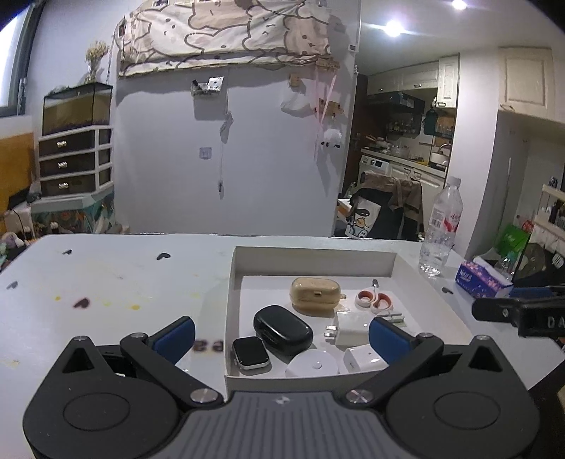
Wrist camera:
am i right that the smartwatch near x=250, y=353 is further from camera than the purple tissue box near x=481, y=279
no

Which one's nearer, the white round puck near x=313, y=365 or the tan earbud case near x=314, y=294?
the white round puck

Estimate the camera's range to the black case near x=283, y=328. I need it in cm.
approximately 30.1 cm

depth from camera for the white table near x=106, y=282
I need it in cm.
approximately 38.6 cm

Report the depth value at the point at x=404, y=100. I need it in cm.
approximately 230.3 cm

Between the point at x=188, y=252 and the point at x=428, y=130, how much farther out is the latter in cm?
approximately 184.7 cm

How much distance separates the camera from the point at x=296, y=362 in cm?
approximately 27.5 cm

